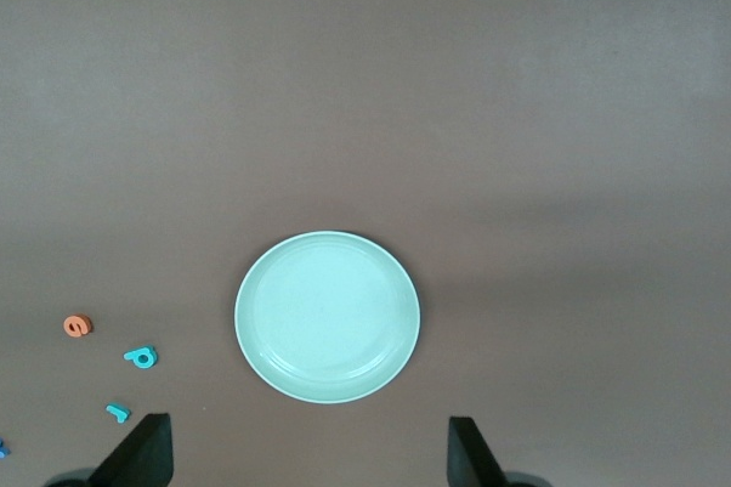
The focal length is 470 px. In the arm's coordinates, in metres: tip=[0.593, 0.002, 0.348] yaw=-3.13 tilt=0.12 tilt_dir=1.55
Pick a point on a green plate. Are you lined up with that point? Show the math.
Green plate: at (327, 315)
Going straight down, the gripper lands at: (332, 238)
Gap right in the picture ≈ -0.008 m
Gap up in the picture ≈ -0.089 m
Picture right, in the arm's axes = (cos(yaw), sin(yaw)) = (cos(-3.13), sin(-3.13)) = (-1.000, -0.012)
Picture up, in the arm's axes = (-sin(yaw), cos(yaw)) = (0.012, -1.000)
Move = gap right × picture right + gap up × picture up = -0.008 × (-1.000, -0.012) + (-0.089) × (0.012, -1.000) = (0.007, 0.089) m
Target = tip + move = (0.593, 0.002) + (0.007, 0.089) = (0.600, 0.091) m
Length of the move = √(0.007² + 0.089²) = 0.089 m
Lined up (within 0.02 m)? 0.089 ≥ 0.02, so no
